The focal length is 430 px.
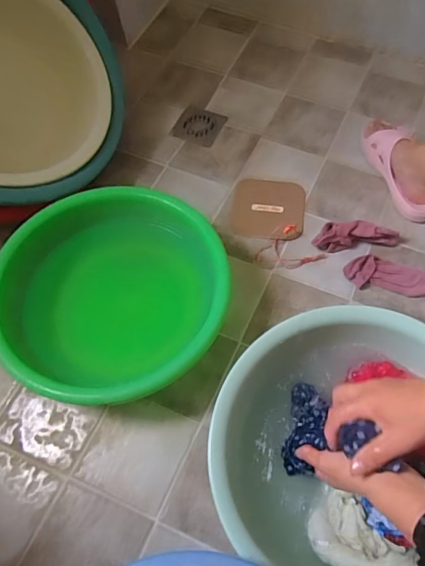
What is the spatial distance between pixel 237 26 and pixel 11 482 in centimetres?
111.9

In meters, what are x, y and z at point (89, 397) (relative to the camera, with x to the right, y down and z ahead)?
(-0.160, 0.160, 0.593)

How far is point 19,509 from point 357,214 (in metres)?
0.77

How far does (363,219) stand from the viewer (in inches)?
32.58

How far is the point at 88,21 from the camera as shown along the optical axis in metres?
0.87

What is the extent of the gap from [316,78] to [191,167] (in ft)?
1.24

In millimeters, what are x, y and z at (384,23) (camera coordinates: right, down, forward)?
(405, -585, 983)

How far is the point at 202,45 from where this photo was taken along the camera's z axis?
3.561ft

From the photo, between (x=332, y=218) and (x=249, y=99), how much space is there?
1.236 ft

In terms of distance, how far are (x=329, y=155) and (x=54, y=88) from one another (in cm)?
56.1

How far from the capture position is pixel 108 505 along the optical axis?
0.63 m

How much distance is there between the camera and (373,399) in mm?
400

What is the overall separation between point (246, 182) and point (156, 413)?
0.49 m

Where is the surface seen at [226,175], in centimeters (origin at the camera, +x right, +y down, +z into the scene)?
(4.3, -21.6, 90.6)

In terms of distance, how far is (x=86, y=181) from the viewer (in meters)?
0.82

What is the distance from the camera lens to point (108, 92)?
2.901 ft

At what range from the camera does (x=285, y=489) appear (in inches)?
22.21

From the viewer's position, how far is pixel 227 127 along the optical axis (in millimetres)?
981
